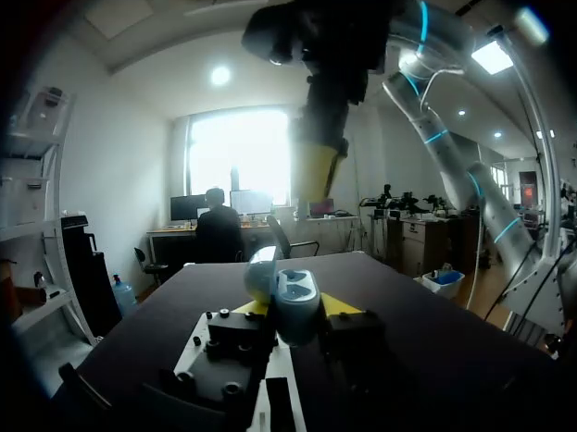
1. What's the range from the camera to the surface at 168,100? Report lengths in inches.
80.1 inches, roughly.
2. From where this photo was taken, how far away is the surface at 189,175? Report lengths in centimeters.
277.5 centimeters.
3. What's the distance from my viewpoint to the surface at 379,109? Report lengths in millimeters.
The surface at 379,109 sits about 2795 millimeters away.
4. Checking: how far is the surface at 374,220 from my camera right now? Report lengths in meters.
The camera is 2.513 meters from the surface at 374,220.
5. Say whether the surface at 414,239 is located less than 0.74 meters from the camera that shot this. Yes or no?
no
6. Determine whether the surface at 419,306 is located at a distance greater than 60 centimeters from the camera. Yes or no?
no
